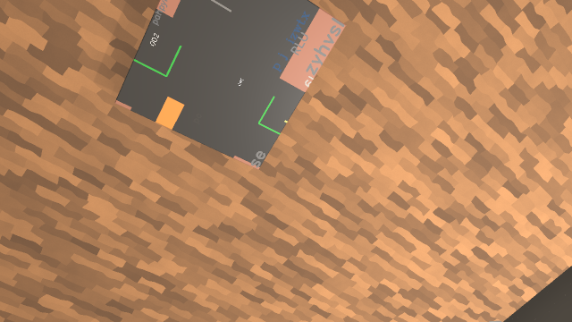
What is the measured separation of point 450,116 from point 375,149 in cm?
8.9

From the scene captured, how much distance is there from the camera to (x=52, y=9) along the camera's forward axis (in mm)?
331

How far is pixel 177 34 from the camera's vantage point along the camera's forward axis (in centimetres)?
32.5

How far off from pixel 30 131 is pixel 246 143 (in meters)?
0.206

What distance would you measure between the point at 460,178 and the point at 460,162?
22 millimetres

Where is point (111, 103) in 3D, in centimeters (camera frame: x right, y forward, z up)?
(-16.7, 37.1, 5.5)

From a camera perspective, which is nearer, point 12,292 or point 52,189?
point 52,189

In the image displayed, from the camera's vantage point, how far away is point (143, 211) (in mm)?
424

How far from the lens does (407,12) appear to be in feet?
1.221

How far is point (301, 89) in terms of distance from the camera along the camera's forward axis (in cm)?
36.0

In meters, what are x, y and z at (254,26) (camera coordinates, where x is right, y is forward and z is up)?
(-0.027, 0.331, 0.114)

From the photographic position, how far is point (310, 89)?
392 mm

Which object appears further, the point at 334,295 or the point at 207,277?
the point at 334,295

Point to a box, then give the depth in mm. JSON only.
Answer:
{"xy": [229, 70], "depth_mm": 344}

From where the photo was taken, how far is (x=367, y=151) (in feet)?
1.412

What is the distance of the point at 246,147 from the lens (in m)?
0.377

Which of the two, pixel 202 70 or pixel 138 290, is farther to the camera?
pixel 138 290

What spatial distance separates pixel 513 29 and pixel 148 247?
0.454 meters
